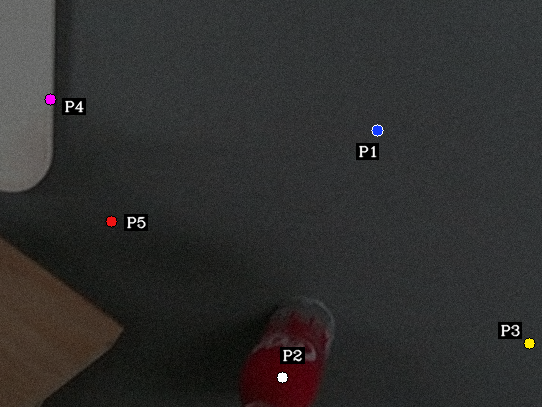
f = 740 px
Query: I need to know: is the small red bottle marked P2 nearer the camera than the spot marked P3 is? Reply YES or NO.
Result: YES
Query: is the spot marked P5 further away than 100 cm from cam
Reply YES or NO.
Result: NO
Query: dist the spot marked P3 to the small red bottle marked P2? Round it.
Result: ~22 cm
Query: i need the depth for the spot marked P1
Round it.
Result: ~55 cm
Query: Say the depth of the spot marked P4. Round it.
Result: ~59 cm
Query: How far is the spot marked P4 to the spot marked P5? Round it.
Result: ~11 cm
